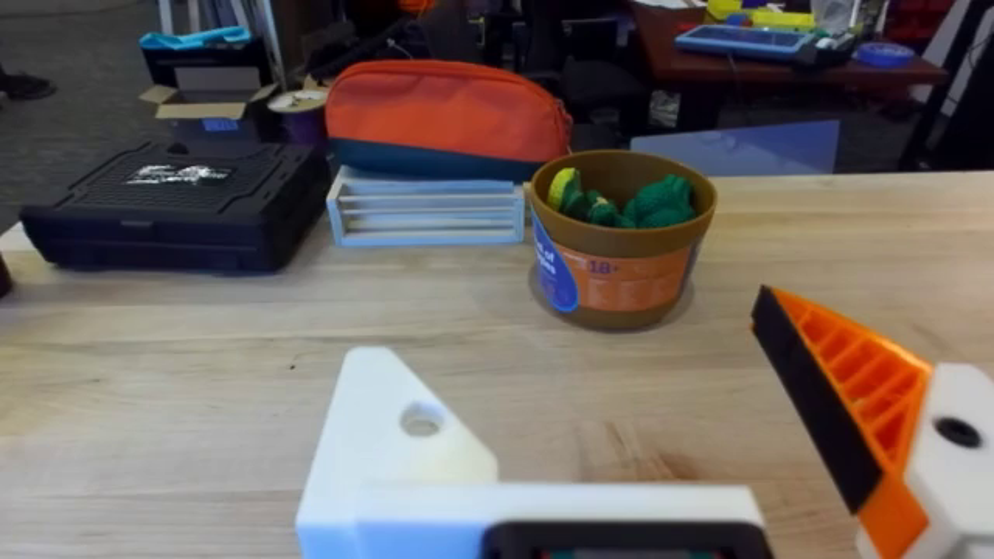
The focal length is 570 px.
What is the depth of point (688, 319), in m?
0.46
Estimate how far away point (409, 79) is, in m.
0.52
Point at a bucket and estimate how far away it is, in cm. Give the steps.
Location: (612, 270)
Edges: (535, 239), (701, 239)
Apparent size = 701 − 535 = 166 px
Physical size ≈ 12.0 cm
Distance from the camera = focal length × physical size / apparent size = 570 × 12.0 / 166 = 41.2 cm
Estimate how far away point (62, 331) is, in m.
0.46
